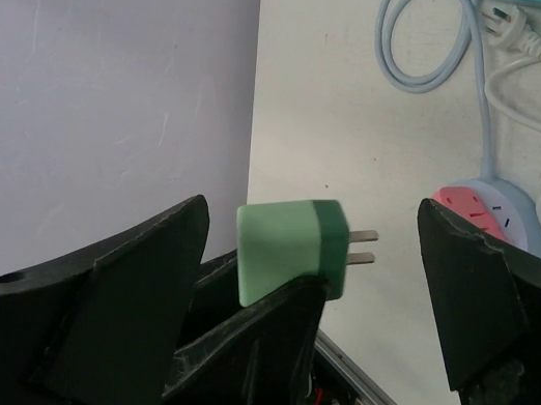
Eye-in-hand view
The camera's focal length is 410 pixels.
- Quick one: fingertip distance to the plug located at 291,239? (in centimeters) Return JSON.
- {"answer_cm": 1.9}
